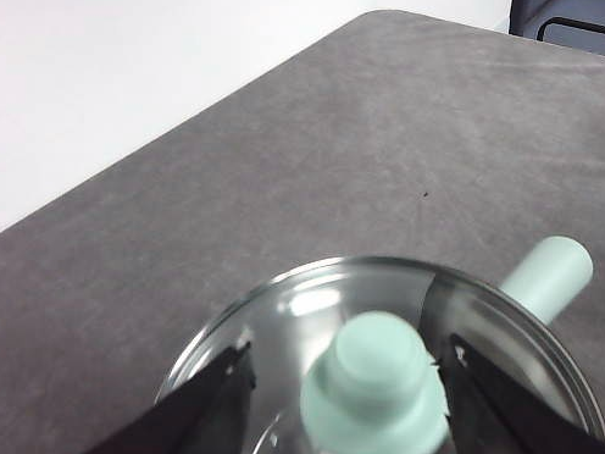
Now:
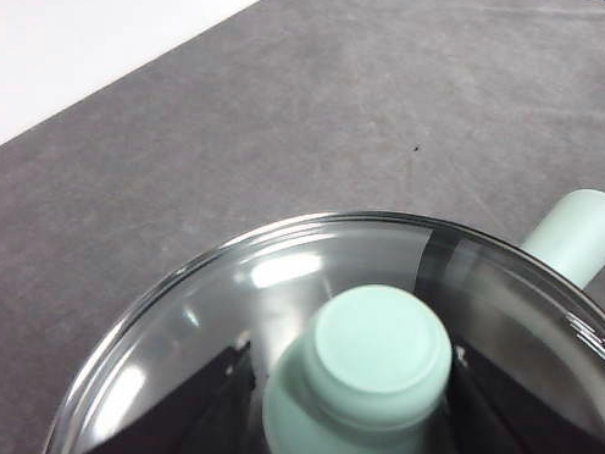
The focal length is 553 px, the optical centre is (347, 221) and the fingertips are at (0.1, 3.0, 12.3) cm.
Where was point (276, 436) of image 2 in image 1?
[313, 417]
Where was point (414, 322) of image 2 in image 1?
[401, 337]
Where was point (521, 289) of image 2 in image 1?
[499, 321]
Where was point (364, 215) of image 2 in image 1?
[376, 259]
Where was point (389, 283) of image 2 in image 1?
[388, 310]
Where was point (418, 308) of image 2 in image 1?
[406, 327]
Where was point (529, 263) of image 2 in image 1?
[504, 301]
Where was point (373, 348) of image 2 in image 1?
[374, 355]
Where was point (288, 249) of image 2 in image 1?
[316, 287]
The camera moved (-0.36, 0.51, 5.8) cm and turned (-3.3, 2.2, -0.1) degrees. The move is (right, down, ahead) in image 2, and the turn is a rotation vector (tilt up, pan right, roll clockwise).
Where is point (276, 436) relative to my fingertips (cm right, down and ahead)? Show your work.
Match in image 1: (313, 417)
Lens distortion: small
Without the rotation = (313, 417) rotated by (3.3, -2.2, 0.1) degrees = (292, 382)
Disparity in y = 382 - 436 = -54 px
Pixels from centre = 382 - 221 = 161 px
Depth = (focal length * move down - pixels from centre * move ahead) / disparity = (553 * 0.51 - 161 * 5.8) / (-54) = (282.03 - 933.8) / (-54) = -651.77 / (-54) = 12.1 cm
Right of the camera = (x - centre x) * depth / focal length = (276 - 347) * 12.1 / 553 = -1.6 cm
Down from the camera = (y - centre y) * depth / focal length = (436 - 221) * 12.1 / 553 = 4.7 cm
From the fingertips = (right, down, depth) - fingertips = (-1.6, 4.7, 12.1) - (0.1, 3.0, 12.3) = (-1.7, 1.7, -0.2) cm
Between the fingers? maybe
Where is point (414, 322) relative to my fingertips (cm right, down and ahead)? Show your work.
Match in image 1: (401, 337)
Lens distortion: small
Without the rotation = (401, 337) rotated by (3.3, -2.2, 0.1) degrees = (379, 304)
Disparity in x = 379 - 414 = -35 px
Pixels from centre = 379 - 347 = 32 px
Depth = (focal length * move right - pixels from centre * move ahead) / disparity = (553 * (-0.36) - 32 * 5.8) / (-35) = (-199.08 - 185.6) / (-35) = -384.68 / (-35) = 11.0 cm
Right of the camera = (x - centre x) * depth / focal length = (414 - 347) * 11.0 / 553 = 1.3 cm
Down from the camera = (y - centre y) * depth / focal length = (322 - 221) * 11.0 / 553 = 2.0 cm
From the fingertips = (right, down, depth) - fingertips = (1.3, 2.0, 11.0) - (0.1, 3.0, 12.3) = (1.2, -1.0, -1.3) cm
Between the fingers? maybe
